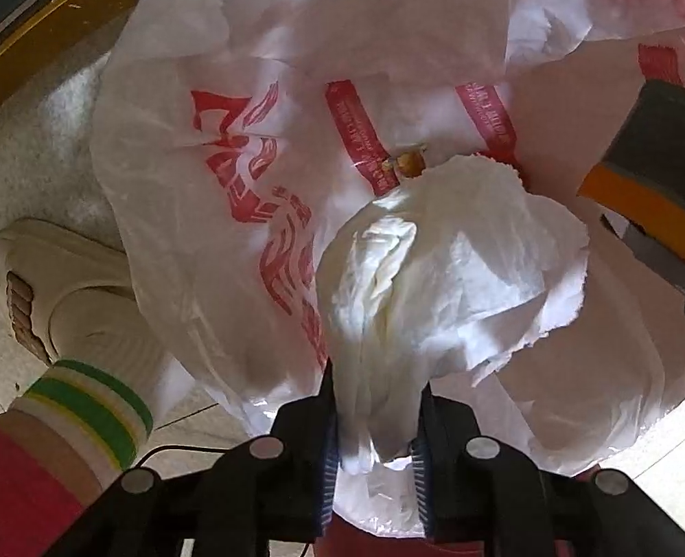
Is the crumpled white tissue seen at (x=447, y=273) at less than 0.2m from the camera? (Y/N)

Y

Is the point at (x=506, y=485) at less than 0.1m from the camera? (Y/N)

Y

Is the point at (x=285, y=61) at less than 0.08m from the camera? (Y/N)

N

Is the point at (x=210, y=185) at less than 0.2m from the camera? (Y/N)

Y

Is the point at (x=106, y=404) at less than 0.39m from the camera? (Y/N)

Y

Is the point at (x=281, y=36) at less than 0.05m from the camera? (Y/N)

N

